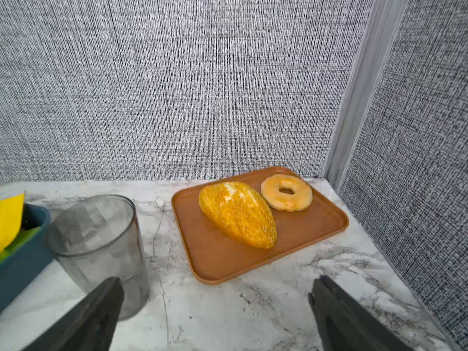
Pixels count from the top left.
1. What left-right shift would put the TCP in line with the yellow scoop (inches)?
left by 14.0
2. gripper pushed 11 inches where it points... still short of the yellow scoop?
No.
